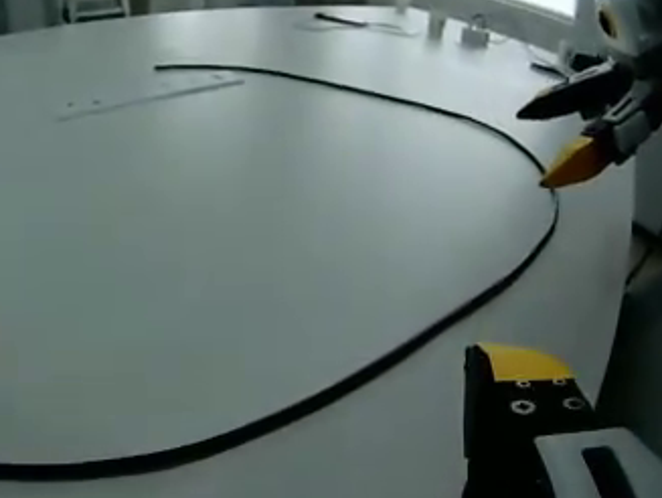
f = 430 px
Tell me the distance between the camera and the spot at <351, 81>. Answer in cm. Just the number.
67
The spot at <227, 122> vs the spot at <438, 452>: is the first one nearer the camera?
no
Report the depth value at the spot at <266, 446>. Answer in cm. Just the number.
20
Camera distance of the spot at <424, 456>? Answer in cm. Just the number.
21
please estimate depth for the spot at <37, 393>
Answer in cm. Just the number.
18
